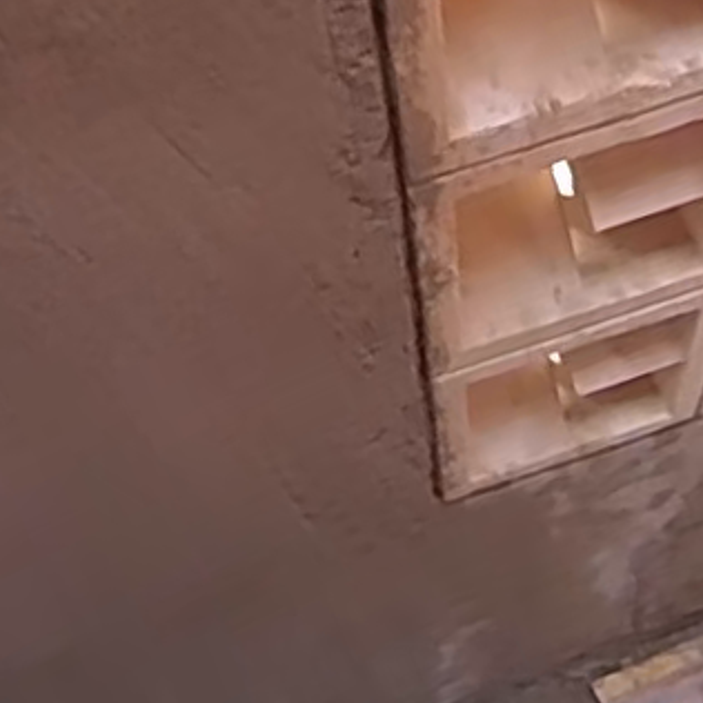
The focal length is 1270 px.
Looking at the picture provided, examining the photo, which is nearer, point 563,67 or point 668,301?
point 563,67

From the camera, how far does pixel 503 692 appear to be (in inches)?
55.03

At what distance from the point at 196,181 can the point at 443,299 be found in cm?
19.4

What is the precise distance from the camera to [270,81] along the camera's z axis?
1.627 feet

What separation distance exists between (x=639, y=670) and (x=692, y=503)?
393mm

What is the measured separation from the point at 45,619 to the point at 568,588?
52.3 cm

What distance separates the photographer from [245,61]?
0.481m

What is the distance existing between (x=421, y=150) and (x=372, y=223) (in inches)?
2.00

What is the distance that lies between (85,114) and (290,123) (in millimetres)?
84

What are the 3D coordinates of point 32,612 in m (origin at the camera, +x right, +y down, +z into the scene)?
(-0.214, 0.176, 0.883)

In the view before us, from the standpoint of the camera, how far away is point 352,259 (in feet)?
2.024

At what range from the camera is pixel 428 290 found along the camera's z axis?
66.0cm

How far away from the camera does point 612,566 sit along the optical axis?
1.187m

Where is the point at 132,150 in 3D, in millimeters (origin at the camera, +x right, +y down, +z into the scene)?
(-86, -80, 506)

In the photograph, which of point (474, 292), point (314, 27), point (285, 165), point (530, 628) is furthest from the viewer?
point (530, 628)

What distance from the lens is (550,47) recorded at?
21.63 inches

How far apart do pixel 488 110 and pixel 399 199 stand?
6.2 centimetres

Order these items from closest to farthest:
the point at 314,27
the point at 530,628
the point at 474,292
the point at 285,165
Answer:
the point at 314,27, the point at 285,165, the point at 474,292, the point at 530,628

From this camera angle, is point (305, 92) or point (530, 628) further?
point (530, 628)

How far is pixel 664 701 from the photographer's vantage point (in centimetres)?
137.9

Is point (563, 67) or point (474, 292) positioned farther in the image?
point (474, 292)

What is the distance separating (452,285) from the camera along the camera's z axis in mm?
682

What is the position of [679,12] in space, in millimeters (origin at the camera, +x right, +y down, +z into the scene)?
(154, -160, 582)
